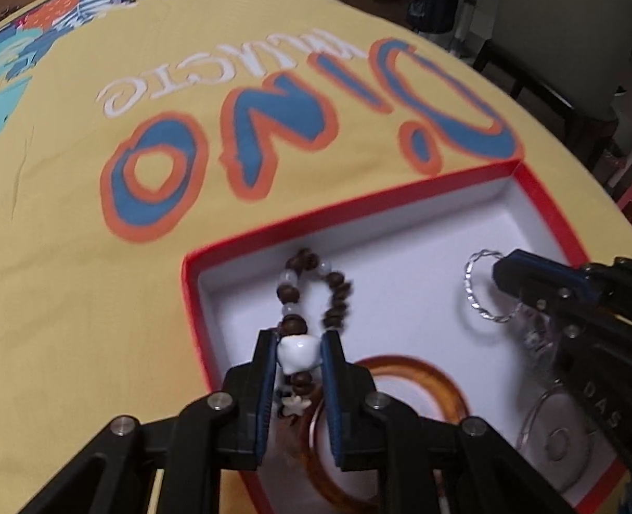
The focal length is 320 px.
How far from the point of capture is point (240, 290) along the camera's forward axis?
15.1 cm

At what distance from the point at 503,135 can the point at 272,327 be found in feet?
0.87

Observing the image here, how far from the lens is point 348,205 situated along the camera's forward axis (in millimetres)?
144

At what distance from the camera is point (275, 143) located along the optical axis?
0.21 meters

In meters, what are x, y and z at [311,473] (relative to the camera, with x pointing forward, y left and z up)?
(0.109, 0.001, -0.088)

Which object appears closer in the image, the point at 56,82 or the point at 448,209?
the point at 448,209

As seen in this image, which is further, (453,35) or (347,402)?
(453,35)

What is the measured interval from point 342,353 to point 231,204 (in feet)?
0.39

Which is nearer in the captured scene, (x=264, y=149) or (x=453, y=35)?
(x=264, y=149)

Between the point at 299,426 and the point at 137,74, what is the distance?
1.217 feet

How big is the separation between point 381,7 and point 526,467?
1.79 m

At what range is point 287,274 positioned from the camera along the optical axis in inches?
5.85

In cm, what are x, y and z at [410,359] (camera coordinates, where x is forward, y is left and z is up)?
(14.0, -4.4, -4.8)

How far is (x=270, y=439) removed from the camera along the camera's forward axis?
12.2cm

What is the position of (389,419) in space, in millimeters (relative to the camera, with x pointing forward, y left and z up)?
(68, -18, -39)

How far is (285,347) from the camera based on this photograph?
11.0cm

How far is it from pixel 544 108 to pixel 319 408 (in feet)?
5.26

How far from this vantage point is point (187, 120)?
0.716 feet

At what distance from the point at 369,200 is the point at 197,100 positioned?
18.5 cm

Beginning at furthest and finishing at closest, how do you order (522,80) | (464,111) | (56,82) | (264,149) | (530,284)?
(522,80) > (56,82) > (464,111) > (264,149) > (530,284)

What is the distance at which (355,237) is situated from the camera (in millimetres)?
161

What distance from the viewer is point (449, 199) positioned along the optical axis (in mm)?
171

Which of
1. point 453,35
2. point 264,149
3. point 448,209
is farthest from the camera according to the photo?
point 453,35
